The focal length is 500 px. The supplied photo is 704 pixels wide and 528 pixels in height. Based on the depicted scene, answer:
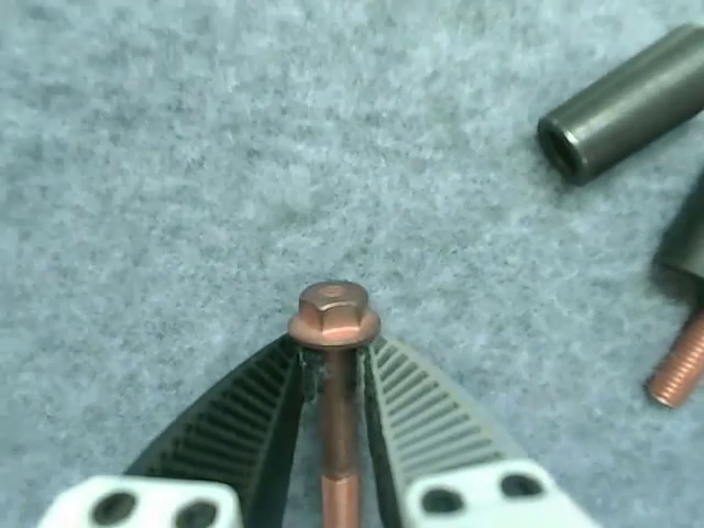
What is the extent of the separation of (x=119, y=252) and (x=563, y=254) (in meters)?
0.110

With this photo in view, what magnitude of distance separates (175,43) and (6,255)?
0.224 feet

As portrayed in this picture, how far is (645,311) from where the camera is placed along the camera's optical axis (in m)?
0.125

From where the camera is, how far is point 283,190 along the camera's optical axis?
0.396ft

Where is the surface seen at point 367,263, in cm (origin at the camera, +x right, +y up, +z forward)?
(0.4, 0.0, 12.4)

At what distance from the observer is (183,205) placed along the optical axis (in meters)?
0.122

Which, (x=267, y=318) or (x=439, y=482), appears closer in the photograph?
(x=439, y=482)

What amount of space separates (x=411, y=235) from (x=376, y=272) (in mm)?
13

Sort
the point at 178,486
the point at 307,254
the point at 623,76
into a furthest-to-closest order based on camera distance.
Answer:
the point at 307,254 > the point at 623,76 > the point at 178,486

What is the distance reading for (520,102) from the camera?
115 millimetres

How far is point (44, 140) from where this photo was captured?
0.392 ft

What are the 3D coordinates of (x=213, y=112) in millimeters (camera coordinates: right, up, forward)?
(-33, 36, 117)

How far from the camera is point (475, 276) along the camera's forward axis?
0.406 feet

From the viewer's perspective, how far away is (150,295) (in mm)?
126

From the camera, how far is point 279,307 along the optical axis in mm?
126

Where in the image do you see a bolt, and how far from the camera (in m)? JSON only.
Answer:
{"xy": [334, 323], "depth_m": 0.111}

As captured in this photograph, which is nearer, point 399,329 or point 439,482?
point 439,482

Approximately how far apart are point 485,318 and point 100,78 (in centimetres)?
10.9
